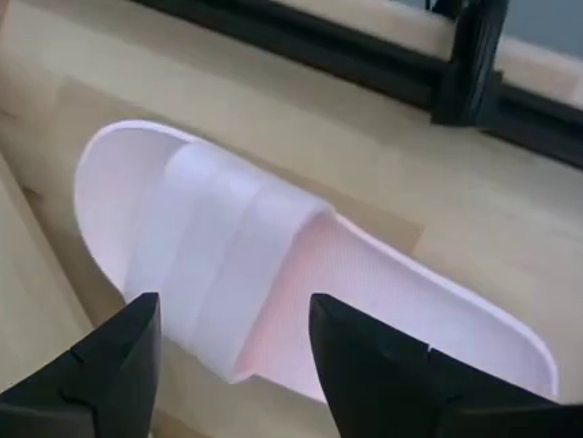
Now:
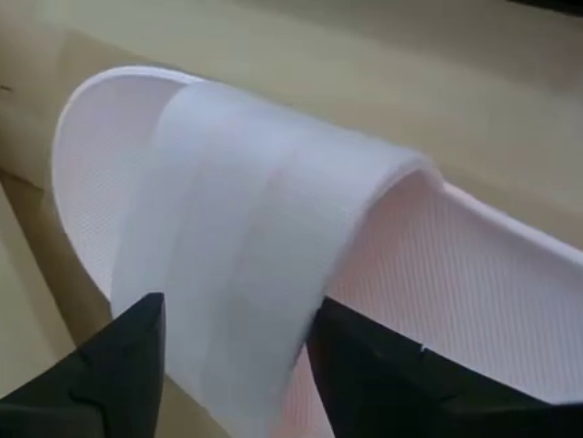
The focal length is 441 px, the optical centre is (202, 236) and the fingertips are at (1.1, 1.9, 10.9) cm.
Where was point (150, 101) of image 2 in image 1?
[153, 150]
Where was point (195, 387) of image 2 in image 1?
[187, 341]
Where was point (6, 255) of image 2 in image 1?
[36, 250]
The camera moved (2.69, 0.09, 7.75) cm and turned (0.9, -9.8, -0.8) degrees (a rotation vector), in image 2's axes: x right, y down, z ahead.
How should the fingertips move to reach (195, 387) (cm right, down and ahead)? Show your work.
Same point in image 1: (187, 341)
Lens distortion: small
Corrected for the turn = (187, 341) rotated by (-0.9, 9.8, 0.8) degrees = (261, 350)
Parallax in x = 261 − 195 = 66 px
Pixels from centre = 261 − 202 = 59 px
Depth = (focal length × move right − pixels from centre × move ahead) / parallax = (441 × 2.69 − 59 × 7.75) / 66 = (1186.29 − 457.25) / 66 = 729.04 / 66 = 11.0 cm
Right of the camera = (x − centre x) × depth / focal length = (195 − 202) × 11.0 / 441 = -0.2 cm
Down from the camera = (y − centre y) × depth / focal length = (387 − 236) × 11.0 / 441 = 3.8 cm
Offset = (right, down, depth) − fingertips = (-0.2, 3.8, 11.0) − (1.1, 1.9, 10.9) = (-1.3, 1.9, 0.1) cm
Between the fingers? no
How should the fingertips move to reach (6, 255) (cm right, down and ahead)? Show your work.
Same point in image 1: (36, 250)
Lens distortion: small
Corrected for the turn = (36, 250) rotated by (-0.9, 9.8, 0.8) degrees = (117, 254)
Parallax in x = 117 − 6 = 111 px
Pixels from centre = 117 − 202 = -85 px
Depth = (focal length × move right − pixels from centre × move ahead) / parallax = (441 × 2.69 − (-85) × 7.75) / 111 = (1186.29 − (-658.75)) / 111 = 1845.04 / 111 = 16.6 cm
Right of the camera = (x − centre x) × depth / focal length = (6 − 202) × 16.6 / 441 = -7.4 cm
Down from the camera = (y − centre y) × depth / focal length = (255 − 236) × 16.6 / 441 = 0.7 cm
Offset = (right, down, depth) − fingertips = (-7.4, 0.7, 16.6) − (1.1, 1.9, 10.9) = (-8.5, -1.2, 5.7) cm
Between the fingers? no
